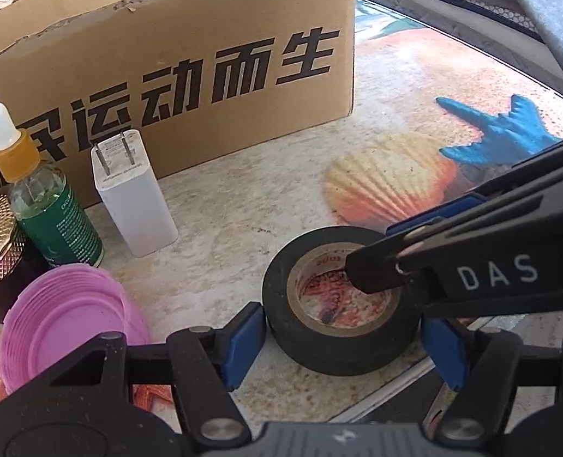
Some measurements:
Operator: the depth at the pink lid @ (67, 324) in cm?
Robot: 17.1
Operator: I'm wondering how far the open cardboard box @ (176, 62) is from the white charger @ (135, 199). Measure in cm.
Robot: 7.4
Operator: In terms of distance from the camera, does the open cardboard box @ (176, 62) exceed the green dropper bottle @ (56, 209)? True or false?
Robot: True
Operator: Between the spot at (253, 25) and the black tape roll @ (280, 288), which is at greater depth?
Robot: spot at (253, 25)
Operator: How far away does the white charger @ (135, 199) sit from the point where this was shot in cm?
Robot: 18.1
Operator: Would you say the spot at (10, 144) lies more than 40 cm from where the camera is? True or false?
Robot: False
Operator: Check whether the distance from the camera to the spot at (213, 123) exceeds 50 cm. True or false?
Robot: False
